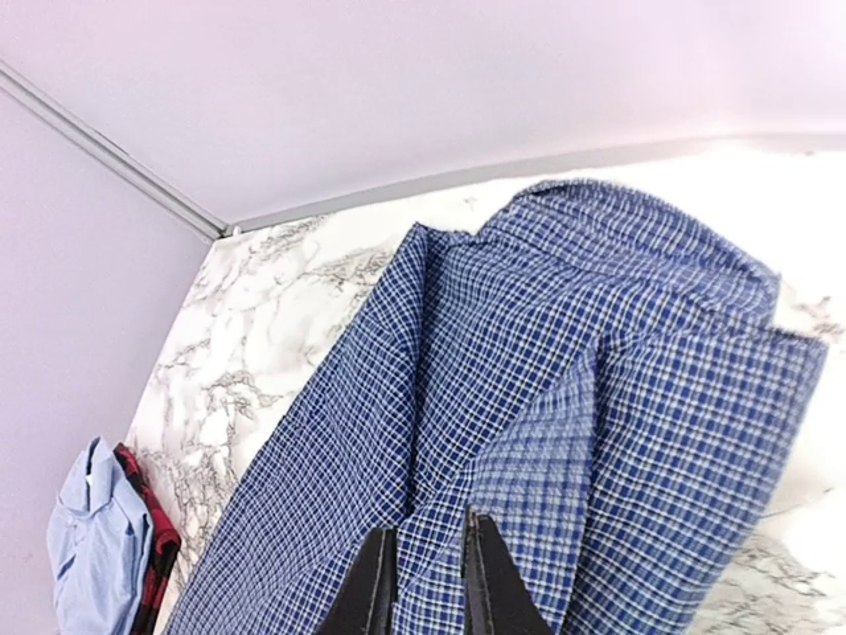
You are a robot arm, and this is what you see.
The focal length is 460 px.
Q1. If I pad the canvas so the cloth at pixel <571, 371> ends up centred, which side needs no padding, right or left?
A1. left

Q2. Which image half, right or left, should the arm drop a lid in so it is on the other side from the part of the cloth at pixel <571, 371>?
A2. left

